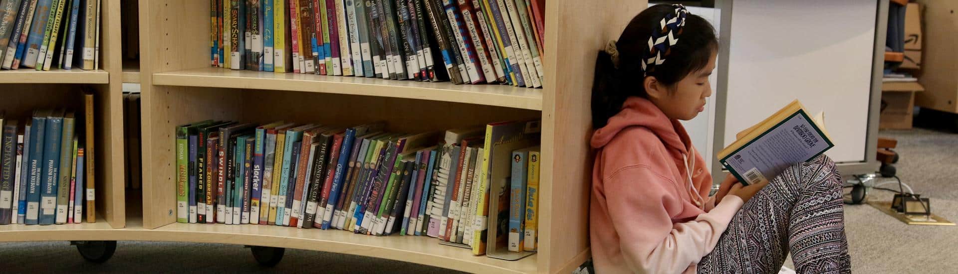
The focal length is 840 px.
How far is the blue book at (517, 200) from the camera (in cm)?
132.0
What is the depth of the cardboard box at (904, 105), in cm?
429.3
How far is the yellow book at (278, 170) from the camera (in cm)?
155.1
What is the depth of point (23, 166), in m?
1.547
